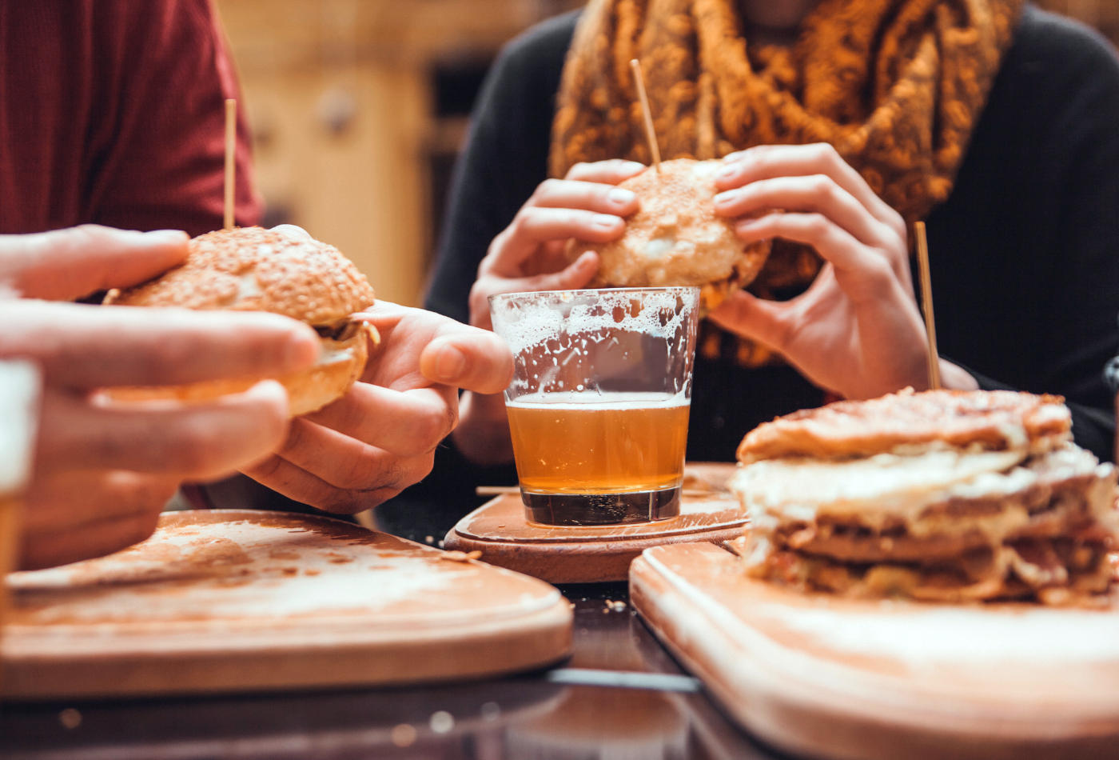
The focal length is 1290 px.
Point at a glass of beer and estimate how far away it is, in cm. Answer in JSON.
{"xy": [600, 400], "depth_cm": 54.0}
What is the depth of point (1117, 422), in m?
0.73
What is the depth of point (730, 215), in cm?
61.4
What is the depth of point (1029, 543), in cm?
41.8
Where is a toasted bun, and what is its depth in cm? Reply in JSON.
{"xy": [914, 424], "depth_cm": 42.8}
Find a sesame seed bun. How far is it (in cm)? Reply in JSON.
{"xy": [271, 290], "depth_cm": 45.4}
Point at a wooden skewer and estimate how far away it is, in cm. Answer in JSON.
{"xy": [926, 307], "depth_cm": 52.0}
